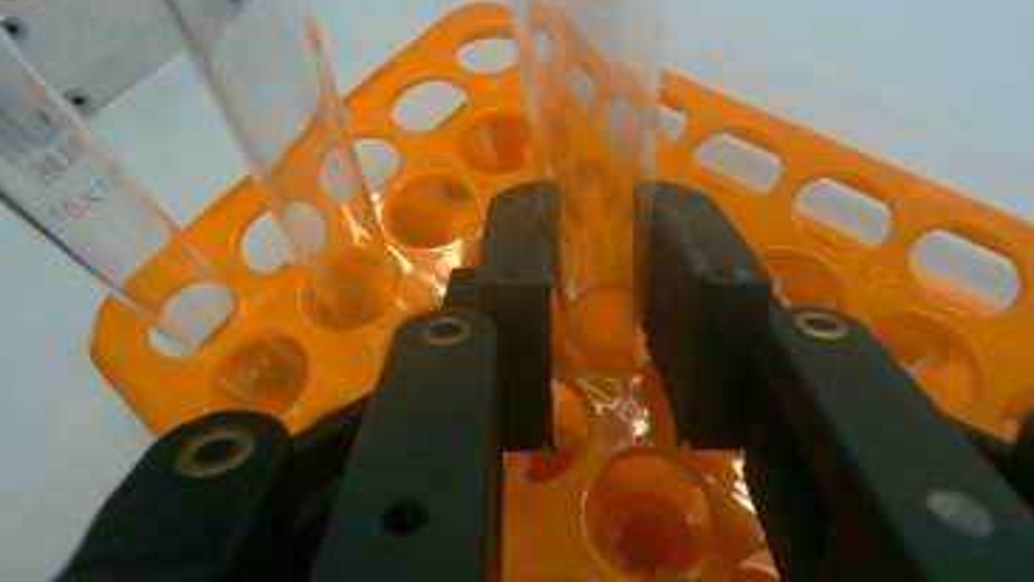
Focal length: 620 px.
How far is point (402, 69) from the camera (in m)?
0.150
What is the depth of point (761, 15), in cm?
22.4
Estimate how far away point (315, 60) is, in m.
0.074
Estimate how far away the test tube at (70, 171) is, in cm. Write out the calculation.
Physical size ≈ 1.4 cm
Opposite edges: (20, 217), (100, 145)
Size in pixels = √((100 - 20)² + (217 - 145)²) = 108 px
Distance = focal length × physical size / size in pixels = 620 × 1.4 / 108 = 8.0 cm
